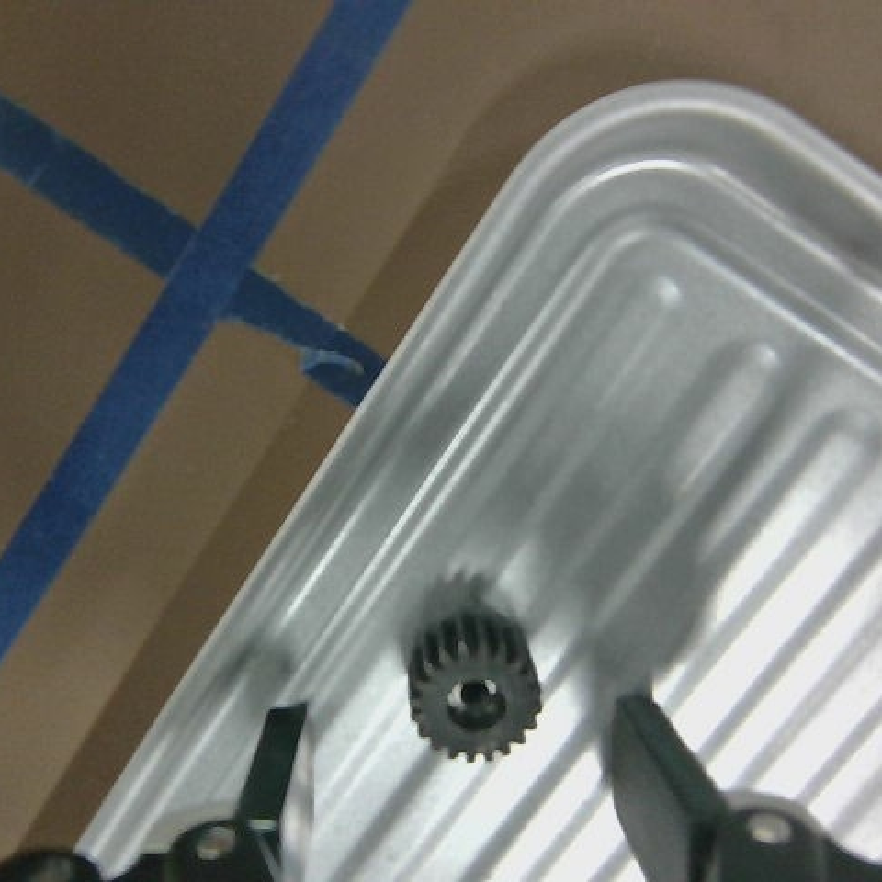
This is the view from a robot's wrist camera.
Prompt: Where does the ribbed metal tray at (677, 408) sit laterally compared with the fingertips (inches)? Reply in plain English.
Response: Approximately 1.4 inches right.

Prompt: Find: distance between gripper tips and the small black toothed bearing gear at (473, 671). Measure in inches. Reply in plain English.
Response: The gap is 1.1 inches.

Prompt: Quick one: depth of the ribbed metal tray at (677, 408) (inches)? Reply in plain English.
Response: Approximately 5.5 inches.

